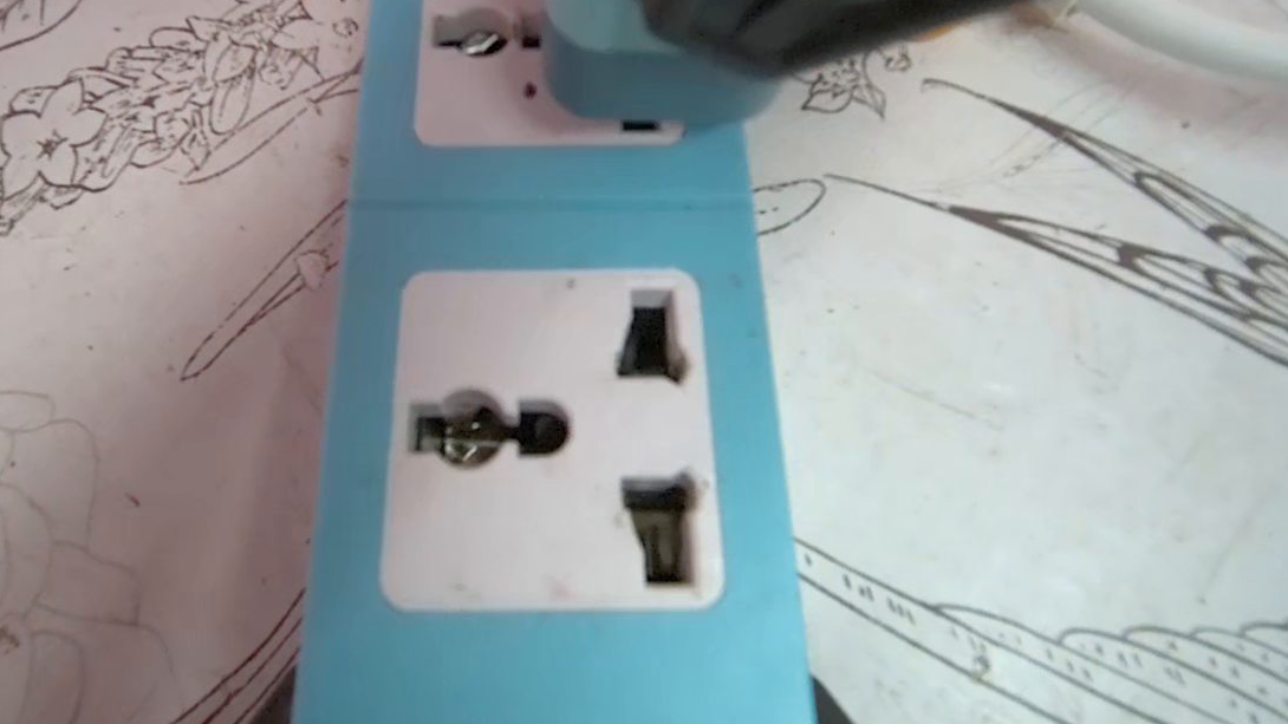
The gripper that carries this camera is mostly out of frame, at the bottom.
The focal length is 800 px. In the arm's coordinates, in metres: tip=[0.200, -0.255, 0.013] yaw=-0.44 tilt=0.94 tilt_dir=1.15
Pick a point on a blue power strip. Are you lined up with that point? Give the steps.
Blue power strip: pixel (539, 677)
Where the gripper would land, going straight down: (560, 714)
Gap right in the image ≈ 0.000 m
Gap up in the image ≈ 0.003 m
Image right, in the arm's axes = (cos(yaw), sin(yaw)) = (cos(-0.44), sin(-0.44)) = (0.905, -0.426)
Image up, in the arm's axes = (-sin(yaw), cos(yaw)) = (0.426, 0.905)
Move = gap right × image right + gap up × image up = 0.000 × (0.905, -0.426) + 0.003 × (0.426, 0.905) = (0.001, 0.003) m
Goal = tip + move = (0.200, -0.255) + (0.001, 0.003) = (0.201, -0.252) m
Length of the move = √(0.001² + 0.003²) = 0.003 m
Lined up (within 0.02 m)? 0.003 < 0.02, so yes
